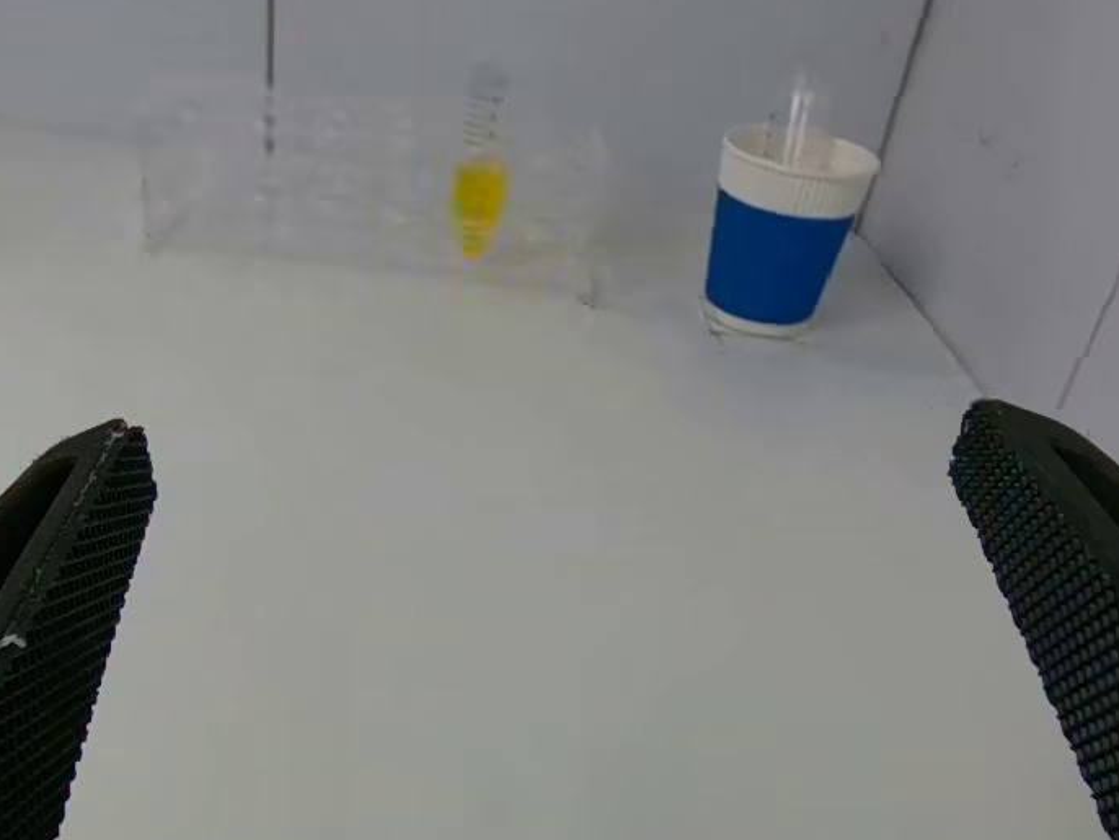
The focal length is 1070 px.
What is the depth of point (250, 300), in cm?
51.7
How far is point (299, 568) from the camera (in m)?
0.35
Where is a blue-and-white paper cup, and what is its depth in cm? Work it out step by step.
Location: (785, 207)
Edges: (766, 335), (798, 170)
Span in the image = √((798 - 766)² + (335 - 170)²) = 168 px
True span ≈ 8.5 cm
Distance = focal length × true span / span in the image = 1070 × 8.5 / 168 = 54.1 cm
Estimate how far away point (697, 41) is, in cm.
65.8
